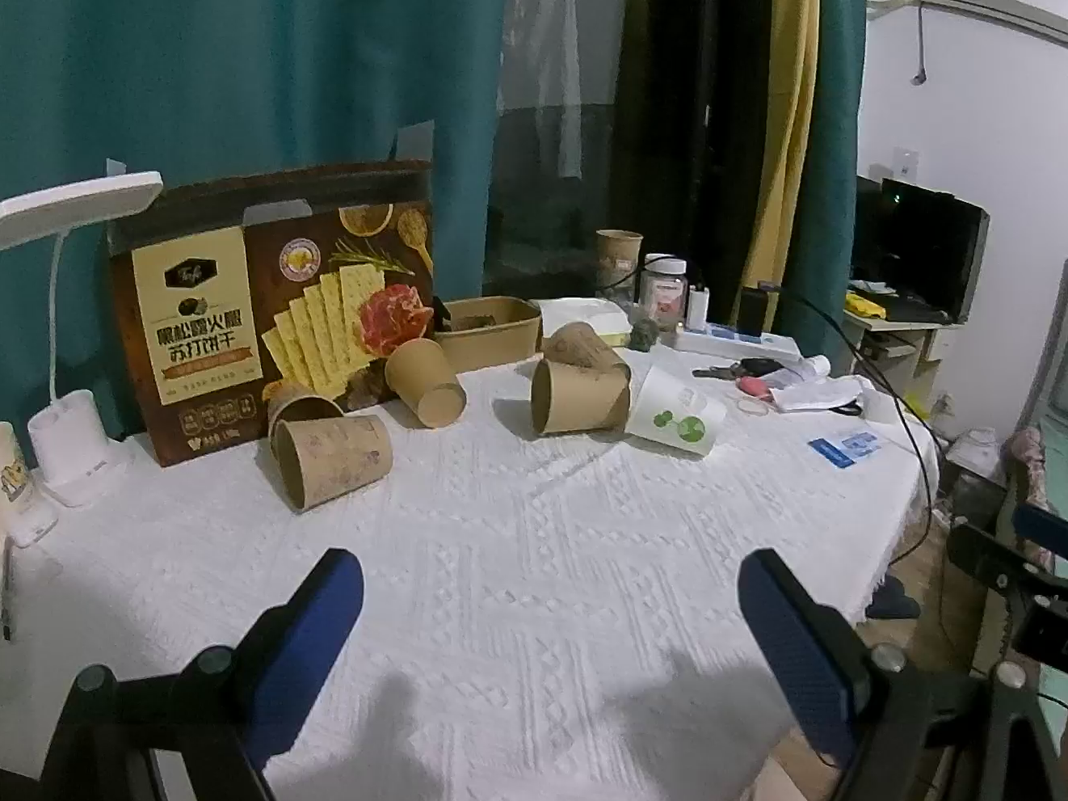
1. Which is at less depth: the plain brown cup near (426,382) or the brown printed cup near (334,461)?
The brown printed cup.
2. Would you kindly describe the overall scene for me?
A table with a white textured cloth holds several paper cups lying on their sides, with a cardboard food box, a lamp and assorted small items around them. Teal and yellow curtains hang behind the table, and a dark screen stands on a desk to the right. Two dark gripper parts with blue pads reach in from the bottom.
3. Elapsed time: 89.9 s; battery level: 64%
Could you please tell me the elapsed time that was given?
The elapsed time given is 89.9 s.
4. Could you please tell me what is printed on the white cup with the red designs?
Its designs are green, not red.
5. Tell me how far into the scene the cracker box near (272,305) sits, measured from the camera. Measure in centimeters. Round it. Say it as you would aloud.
Forty-one centimetres.
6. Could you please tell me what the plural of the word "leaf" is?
The plural of "leaf" is "leaves".
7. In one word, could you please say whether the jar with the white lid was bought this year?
Unknown
